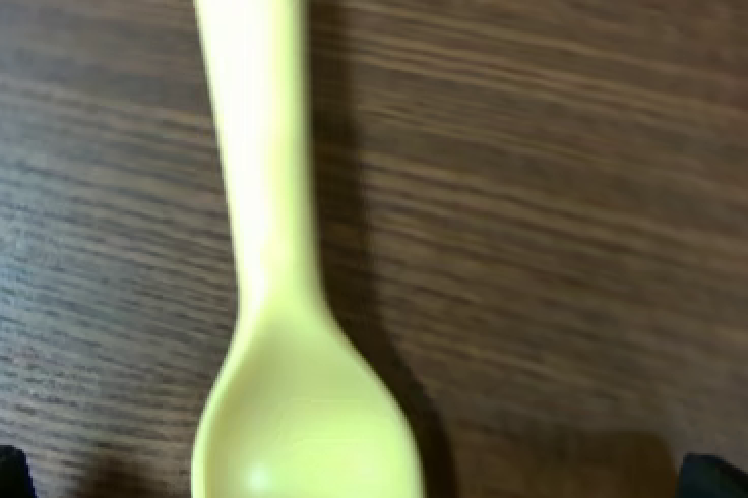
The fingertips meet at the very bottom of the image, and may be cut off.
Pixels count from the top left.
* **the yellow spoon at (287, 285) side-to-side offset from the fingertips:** left: 10mm
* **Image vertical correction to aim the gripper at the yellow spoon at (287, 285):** up
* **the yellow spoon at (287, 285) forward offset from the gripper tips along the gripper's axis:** 20mm
